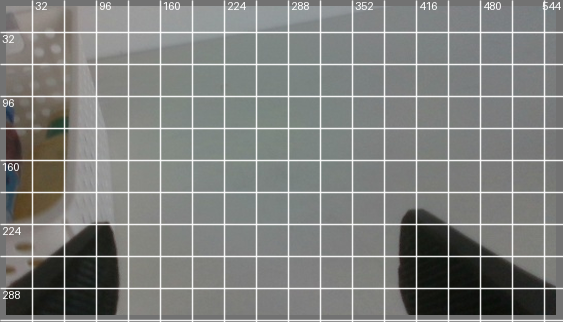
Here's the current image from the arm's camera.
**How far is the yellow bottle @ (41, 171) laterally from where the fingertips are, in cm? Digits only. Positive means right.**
-17.8

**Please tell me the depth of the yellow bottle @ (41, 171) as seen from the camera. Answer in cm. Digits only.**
39.6

